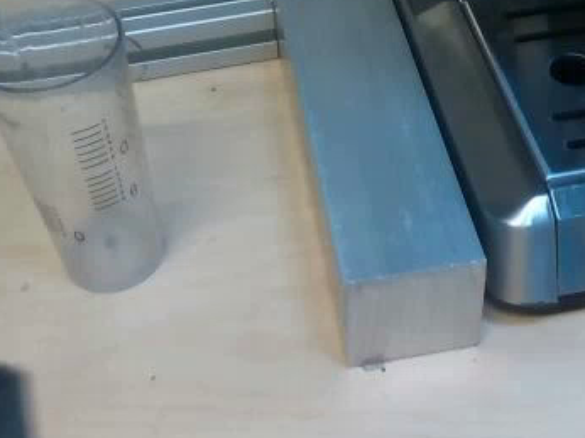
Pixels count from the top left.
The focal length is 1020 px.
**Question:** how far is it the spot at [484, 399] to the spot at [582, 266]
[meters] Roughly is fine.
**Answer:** 0.06

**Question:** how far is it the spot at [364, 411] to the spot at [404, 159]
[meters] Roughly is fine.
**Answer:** 0.09

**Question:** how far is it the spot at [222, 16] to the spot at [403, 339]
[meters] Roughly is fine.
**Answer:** 0.20

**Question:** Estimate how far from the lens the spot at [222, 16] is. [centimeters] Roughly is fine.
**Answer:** 48

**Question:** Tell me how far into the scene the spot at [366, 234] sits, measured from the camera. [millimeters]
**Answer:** 350

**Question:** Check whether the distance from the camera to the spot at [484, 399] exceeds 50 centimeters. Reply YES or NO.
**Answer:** NO.

